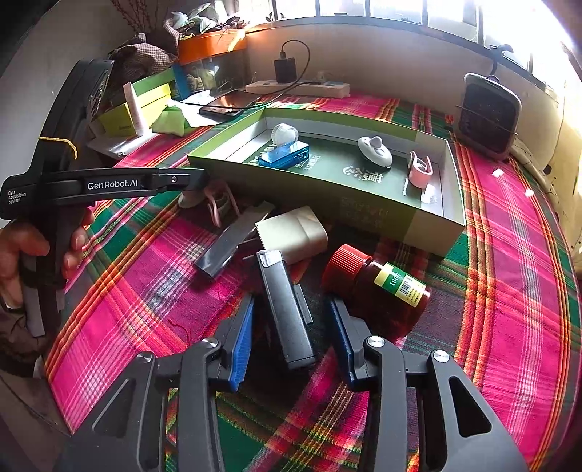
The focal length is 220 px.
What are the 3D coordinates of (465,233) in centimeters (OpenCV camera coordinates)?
(15.3, -0.9, 15.0)

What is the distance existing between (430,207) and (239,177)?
0.556 feet

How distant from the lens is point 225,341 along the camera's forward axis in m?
0.078

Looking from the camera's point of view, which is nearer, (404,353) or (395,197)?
(404,353)

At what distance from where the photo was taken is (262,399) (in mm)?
95

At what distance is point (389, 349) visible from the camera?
7.1 cm

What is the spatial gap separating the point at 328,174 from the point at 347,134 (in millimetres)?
85

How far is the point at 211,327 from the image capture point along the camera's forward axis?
4.85 inches

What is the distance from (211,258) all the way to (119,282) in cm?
9.5

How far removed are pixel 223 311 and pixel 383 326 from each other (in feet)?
0.305

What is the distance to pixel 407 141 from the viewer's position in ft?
0.698

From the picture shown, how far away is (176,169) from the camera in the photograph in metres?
0.155

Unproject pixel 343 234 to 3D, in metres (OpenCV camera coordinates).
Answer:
(0.039, -0.006, 0.160)

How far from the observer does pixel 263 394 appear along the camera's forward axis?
0.319 feet

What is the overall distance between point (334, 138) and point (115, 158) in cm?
49.1

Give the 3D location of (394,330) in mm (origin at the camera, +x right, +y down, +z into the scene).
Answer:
(52, 43, 97)

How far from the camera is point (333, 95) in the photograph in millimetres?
397

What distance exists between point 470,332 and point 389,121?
334mm

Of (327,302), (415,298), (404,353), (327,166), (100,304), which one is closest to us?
(404,353)

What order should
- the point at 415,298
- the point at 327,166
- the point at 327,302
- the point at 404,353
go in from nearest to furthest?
the point at 404,353 → the point at 415,298 → the point at 327,302 → the point at 327,166

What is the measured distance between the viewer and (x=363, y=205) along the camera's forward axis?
142mm

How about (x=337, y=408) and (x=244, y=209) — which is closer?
(x=337, y=408)

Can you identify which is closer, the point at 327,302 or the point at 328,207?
the point at 327,302
